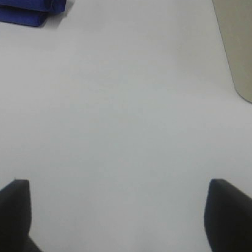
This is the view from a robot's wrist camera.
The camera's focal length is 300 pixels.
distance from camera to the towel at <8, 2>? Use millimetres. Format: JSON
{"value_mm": 432}
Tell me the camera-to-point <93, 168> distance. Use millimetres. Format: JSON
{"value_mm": 355}
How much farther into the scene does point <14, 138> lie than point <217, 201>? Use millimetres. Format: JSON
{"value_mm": 260}
